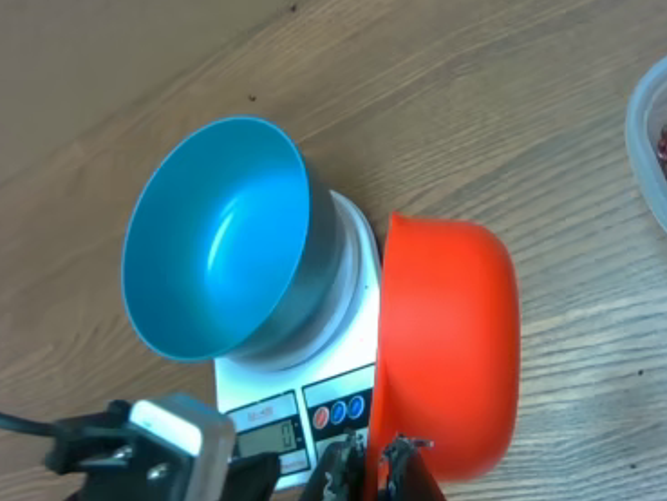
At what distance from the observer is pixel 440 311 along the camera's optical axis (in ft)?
0.349

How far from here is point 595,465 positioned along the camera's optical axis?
314mm

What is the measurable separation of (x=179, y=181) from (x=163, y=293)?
8.4 cm

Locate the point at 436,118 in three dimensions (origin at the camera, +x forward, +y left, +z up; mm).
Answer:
(446, -80, 101)

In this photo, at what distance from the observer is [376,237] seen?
1.457 feet

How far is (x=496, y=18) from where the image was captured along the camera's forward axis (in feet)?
1.452

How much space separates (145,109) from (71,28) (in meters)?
0.110

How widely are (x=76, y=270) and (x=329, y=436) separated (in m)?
0.386

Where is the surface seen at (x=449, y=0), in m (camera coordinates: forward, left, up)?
(0.474, -0.095, 0.203)

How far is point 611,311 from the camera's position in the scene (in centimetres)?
33.3

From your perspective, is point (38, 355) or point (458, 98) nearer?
point (458, 98)

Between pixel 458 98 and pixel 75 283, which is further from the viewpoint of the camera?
pixel 75 283

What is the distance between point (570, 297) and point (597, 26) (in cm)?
19.3

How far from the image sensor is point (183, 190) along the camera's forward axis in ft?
1.484

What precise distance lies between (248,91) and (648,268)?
1.321 feet

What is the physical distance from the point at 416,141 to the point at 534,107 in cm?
9.2

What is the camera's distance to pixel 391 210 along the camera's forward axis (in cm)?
44.5

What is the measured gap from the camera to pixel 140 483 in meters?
0.251

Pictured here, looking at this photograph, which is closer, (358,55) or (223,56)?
(358,55)

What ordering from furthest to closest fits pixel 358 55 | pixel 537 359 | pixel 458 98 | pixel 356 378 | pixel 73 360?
pixel 73 360, pixel 358 55, pixel 458 98, pixel 356 378, pixel 537 359

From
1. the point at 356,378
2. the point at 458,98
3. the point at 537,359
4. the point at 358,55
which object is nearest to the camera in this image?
the point at 537,359

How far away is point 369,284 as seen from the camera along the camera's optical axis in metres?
0.408

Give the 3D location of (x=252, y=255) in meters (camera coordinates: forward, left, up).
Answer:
(0.457, 0.061, -0.004)
